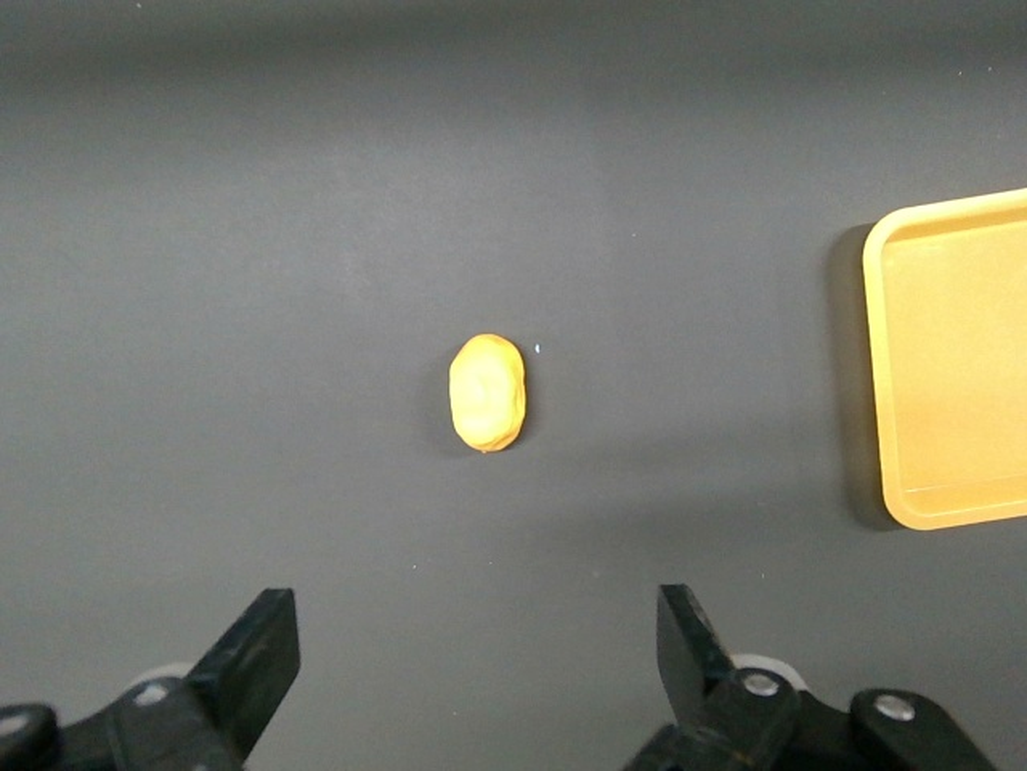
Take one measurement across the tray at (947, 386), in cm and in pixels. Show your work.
Physical size ≈ 26.1 cm
Edge pixels: (944, 203), (944, 527)
Size in pixels = 527 − 203 = 324 px
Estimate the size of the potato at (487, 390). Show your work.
Physical size ≈ 9.2 cm
Edge pixels: (487, 334), (487, 452)
Size in pixels = 452 − 334 = 118 px
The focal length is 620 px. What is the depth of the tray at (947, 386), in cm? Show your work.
Distance from the camera = focal length × physical size ÷ size in pixels = 620 × 26.1 ÷ 324 = 49.9 cm
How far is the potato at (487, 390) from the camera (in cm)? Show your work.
Distance from the camera = focal length × physical size ÷ size in pixels = 620 × 9.2 ÷ 118 = 48.3 cm
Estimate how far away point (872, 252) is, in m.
0.480
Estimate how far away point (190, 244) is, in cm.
51.5
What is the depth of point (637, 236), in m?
0.512
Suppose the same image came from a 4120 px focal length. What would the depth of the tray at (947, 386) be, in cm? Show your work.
Distance from the camera = focal length × physical size ÷ size in pixels = 4120 × 26.1 ÷ 324 = 331.9 cm
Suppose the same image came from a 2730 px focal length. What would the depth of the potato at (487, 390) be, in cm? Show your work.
Distance from the camera = focal length × physical size ÷ size in pixels = 2730 × 9.2 ÷ 118 = 212.8 cm
